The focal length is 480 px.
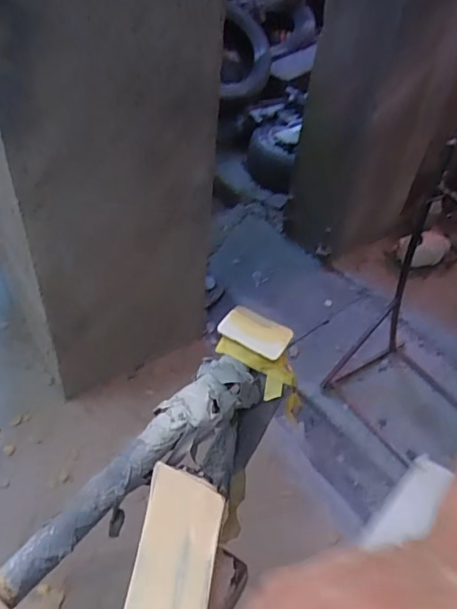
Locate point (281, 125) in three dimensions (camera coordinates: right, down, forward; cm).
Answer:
(24.3, -82.5, 221.8)

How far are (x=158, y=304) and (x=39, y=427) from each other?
1.609 feet

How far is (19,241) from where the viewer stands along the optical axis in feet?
3.57

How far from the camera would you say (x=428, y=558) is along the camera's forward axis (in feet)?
0.71

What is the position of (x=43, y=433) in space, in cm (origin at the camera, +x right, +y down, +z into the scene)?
(-51.6, 35.9, 134.1)

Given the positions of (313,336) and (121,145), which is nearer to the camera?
(121,145)

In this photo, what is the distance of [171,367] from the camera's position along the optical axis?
159.1cm

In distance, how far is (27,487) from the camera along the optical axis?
126.9 cm

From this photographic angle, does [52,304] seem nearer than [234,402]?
No

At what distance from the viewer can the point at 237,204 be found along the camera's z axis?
7.096 feet

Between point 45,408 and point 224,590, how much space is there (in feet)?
4.03

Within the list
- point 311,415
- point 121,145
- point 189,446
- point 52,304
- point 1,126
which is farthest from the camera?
point 311,415

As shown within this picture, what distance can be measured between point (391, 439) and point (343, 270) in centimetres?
78.1

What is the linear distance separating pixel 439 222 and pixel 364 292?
453mm

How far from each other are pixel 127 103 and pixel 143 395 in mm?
872

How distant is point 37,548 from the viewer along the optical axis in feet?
1.03

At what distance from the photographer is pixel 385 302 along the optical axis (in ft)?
6.00

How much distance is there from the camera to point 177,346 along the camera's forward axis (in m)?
1.62

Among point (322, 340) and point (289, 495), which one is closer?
point (289, 495)

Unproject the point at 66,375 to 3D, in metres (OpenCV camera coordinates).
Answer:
(-0.460, 0.202, 1.372)

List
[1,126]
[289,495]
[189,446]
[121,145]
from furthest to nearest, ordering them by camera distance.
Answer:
[289,495], [121,145], [1,126], [189,446]

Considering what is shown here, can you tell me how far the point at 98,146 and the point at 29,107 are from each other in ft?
0.55

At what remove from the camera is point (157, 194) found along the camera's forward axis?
4.070 ft
